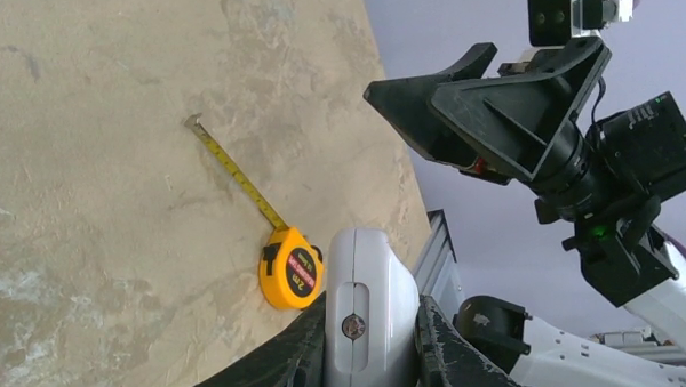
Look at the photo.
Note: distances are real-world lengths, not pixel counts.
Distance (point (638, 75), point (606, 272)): 37.2 centimetres
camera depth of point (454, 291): 80.8 centimetres
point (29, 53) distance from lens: 26.7 centimetres
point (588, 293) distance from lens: 75.4 centimetres
